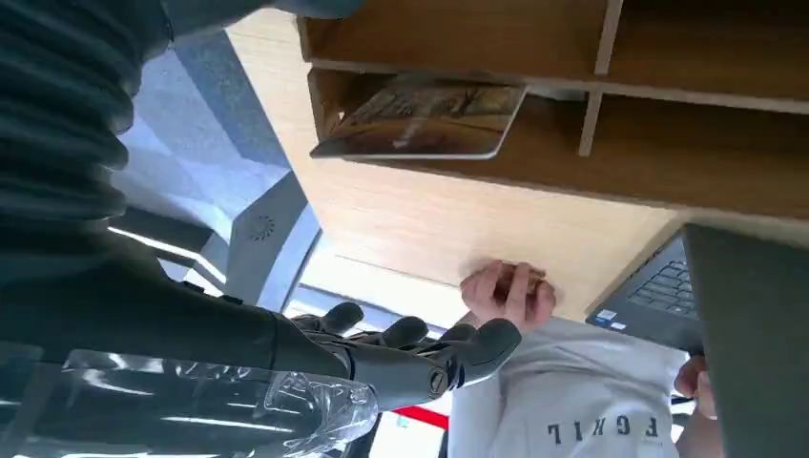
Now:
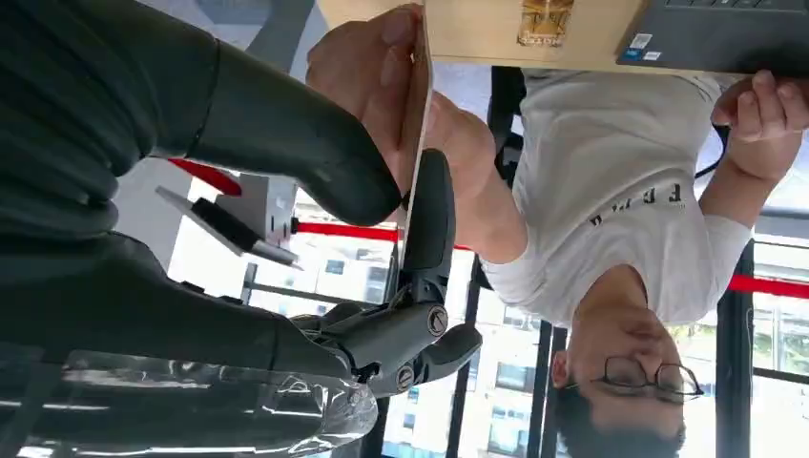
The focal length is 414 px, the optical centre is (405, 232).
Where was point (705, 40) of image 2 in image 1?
[664, 328]
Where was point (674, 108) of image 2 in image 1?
[646, 346]
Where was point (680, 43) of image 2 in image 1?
[642, 324]
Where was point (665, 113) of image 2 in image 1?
[637, 349]
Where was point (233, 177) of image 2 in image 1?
hidden
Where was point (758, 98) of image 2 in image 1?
[717, 386]
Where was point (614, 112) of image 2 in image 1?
[589, 340]
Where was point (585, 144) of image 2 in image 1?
[559, 365]
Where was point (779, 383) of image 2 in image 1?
out of view
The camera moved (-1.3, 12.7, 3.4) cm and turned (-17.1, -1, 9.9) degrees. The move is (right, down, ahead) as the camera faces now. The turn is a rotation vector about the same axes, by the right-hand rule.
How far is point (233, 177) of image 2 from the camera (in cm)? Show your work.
In image 1: hidden, so can't triangulate
Depth by eye ~ 121.2 cm
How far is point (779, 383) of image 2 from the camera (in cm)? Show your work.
In image 1: out of view, so can't triangulate
Depth by eye ~ 286.9 cm
